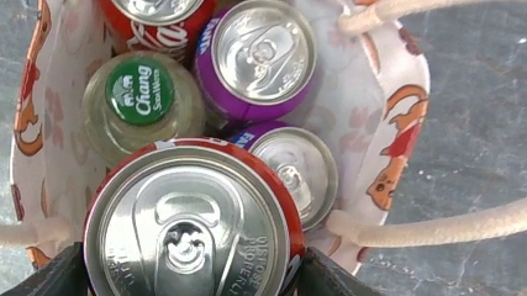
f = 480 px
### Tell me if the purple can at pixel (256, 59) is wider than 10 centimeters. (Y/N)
N.

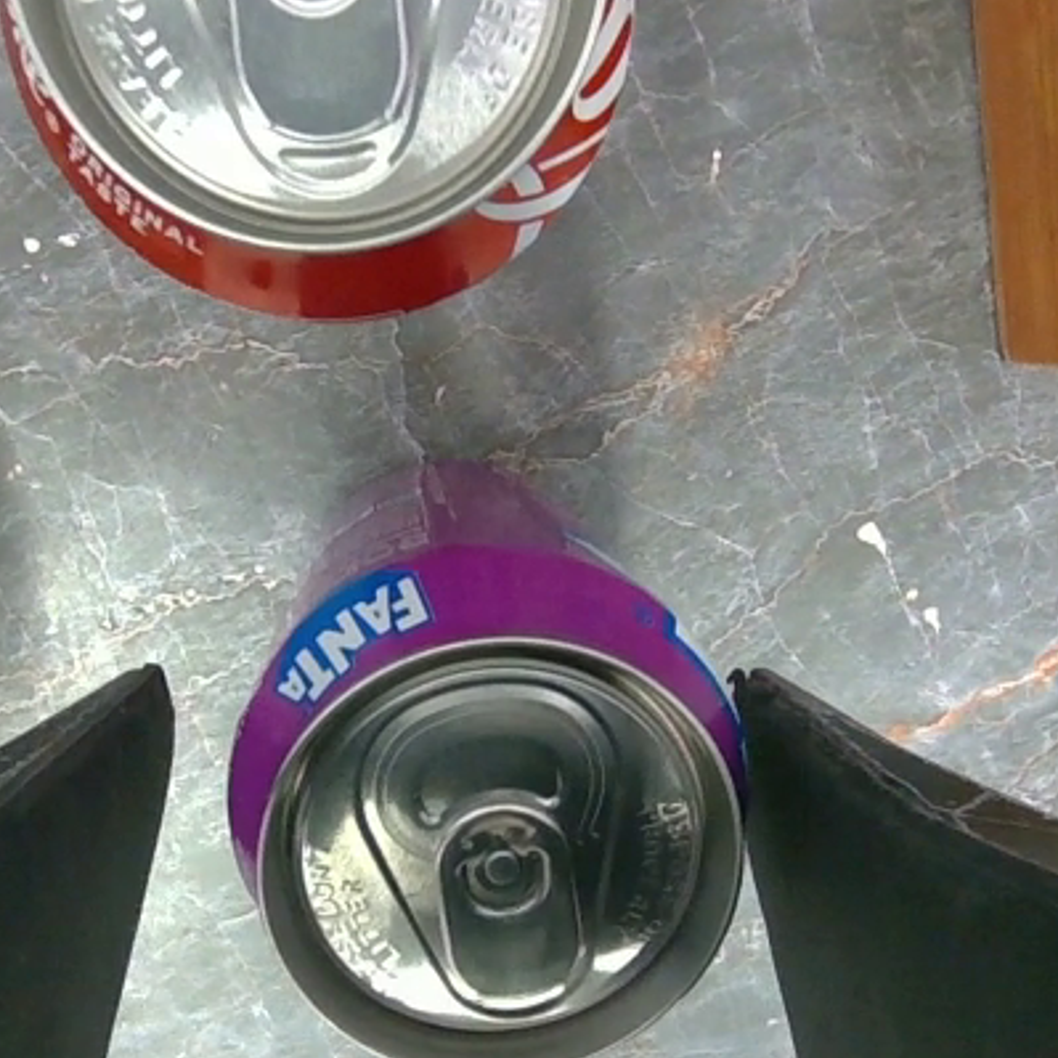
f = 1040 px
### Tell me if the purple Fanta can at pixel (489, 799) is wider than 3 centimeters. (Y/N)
Y.

